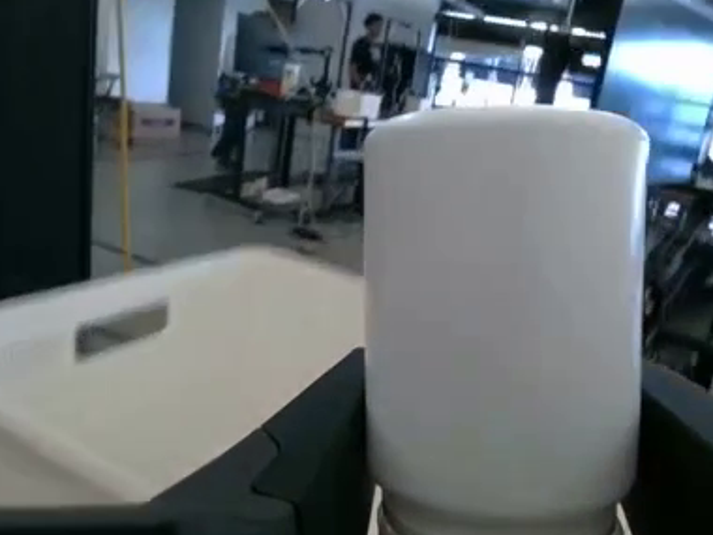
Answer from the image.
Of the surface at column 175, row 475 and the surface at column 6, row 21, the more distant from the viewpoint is the surface at column 6, row 21.
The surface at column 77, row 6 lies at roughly 206.9 cm from the camera.
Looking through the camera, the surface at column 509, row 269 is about 7.2 cm away.
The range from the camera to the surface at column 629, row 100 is 111.4 cm.
